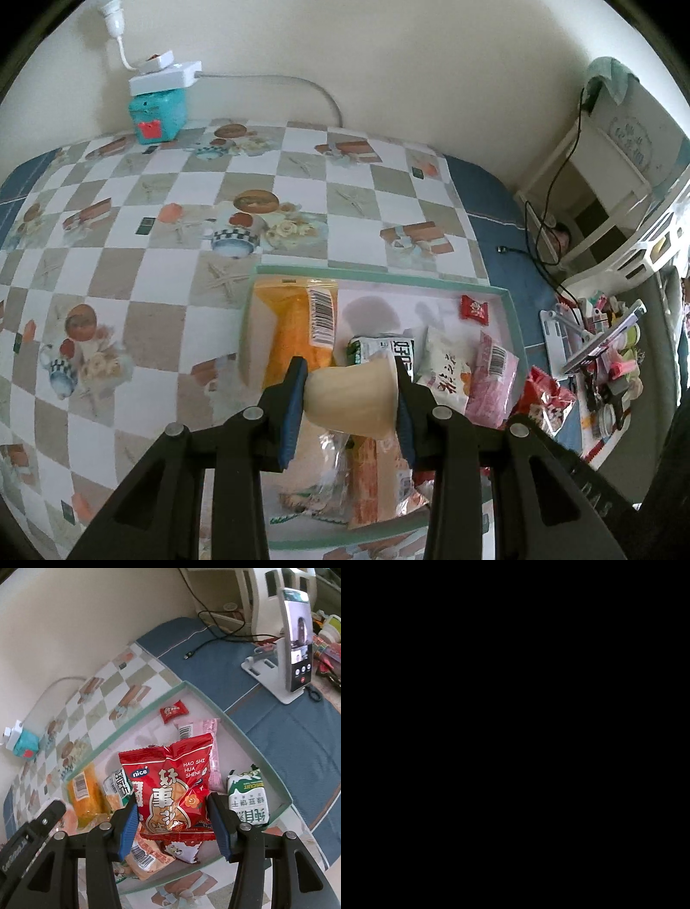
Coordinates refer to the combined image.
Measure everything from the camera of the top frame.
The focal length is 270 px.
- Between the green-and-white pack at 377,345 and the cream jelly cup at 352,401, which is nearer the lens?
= cream jelly cup
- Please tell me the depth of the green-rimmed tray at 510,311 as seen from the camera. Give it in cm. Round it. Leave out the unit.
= 28
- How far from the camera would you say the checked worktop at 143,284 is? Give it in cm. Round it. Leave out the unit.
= 20
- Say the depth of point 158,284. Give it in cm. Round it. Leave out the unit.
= 21
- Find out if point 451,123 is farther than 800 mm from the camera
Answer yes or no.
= No.
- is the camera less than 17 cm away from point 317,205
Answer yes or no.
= No.
